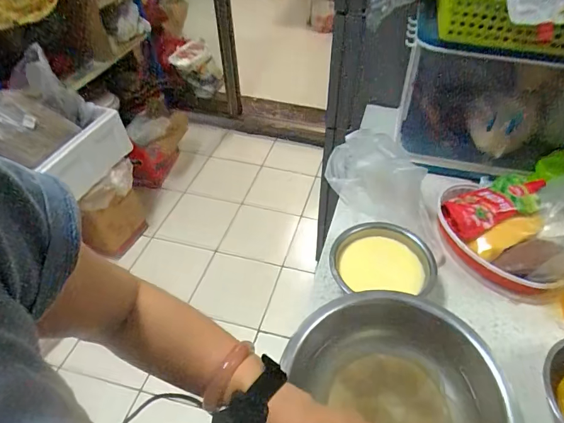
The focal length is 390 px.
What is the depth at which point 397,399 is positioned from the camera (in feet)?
1.671

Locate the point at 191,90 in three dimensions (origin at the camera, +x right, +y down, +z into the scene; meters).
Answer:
(-0.491, -0.662, 2.194)

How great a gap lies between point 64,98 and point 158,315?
119.8cm

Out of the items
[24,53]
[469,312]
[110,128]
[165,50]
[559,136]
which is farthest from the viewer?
[165,50]

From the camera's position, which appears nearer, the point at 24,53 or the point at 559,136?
the point at 559,136

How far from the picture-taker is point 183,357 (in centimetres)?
36.4

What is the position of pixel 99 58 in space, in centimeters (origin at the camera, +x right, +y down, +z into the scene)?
(-77.1, -65.1, 174.9)

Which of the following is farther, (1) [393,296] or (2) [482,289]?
(2) [482,289]

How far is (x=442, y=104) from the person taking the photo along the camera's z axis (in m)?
0.790

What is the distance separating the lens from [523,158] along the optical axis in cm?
83.6

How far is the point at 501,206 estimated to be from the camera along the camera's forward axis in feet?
2.177

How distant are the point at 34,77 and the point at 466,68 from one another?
4.143 ft

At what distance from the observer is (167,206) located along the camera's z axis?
6.509ft

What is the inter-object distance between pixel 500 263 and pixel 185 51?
91.36 inches

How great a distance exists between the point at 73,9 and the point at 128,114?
0.443 meters

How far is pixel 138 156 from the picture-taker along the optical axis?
5.986ft

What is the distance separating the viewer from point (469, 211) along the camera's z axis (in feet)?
2.176

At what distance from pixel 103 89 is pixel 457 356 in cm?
184.7

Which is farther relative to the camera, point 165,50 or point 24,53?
point 165,50

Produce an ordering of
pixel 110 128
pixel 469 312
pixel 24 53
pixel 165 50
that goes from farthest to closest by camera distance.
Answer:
pixel 165 50 > pixel 110 128 > pixel 24 53 > pixel 469 312

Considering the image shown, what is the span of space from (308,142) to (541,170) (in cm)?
153.8

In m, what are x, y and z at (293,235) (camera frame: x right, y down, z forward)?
(0.056, 0.118, 1.902)

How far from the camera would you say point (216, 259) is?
1632mm
